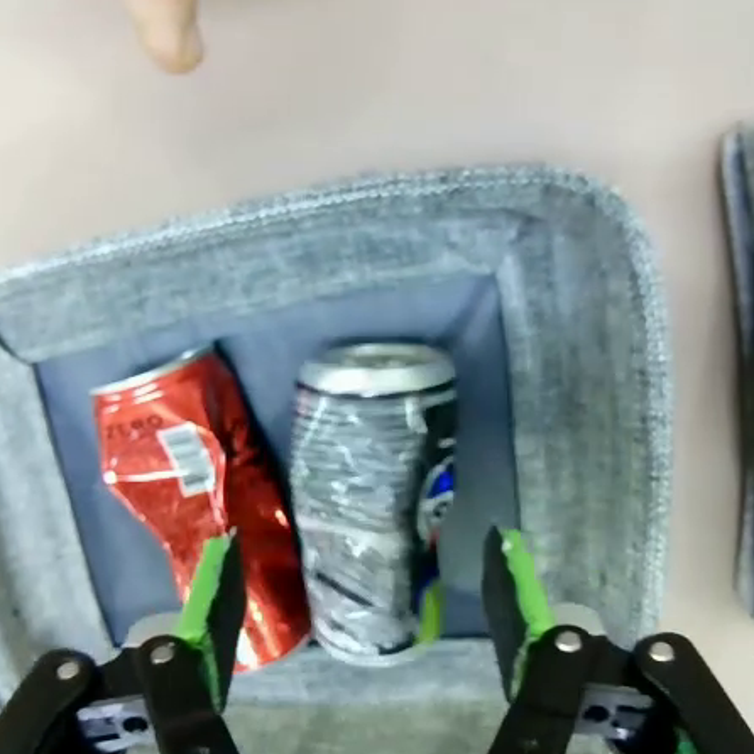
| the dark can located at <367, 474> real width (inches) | 2 |
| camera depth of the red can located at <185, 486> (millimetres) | 221 |
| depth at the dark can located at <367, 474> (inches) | 7 |
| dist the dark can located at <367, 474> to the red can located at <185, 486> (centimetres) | 7 |
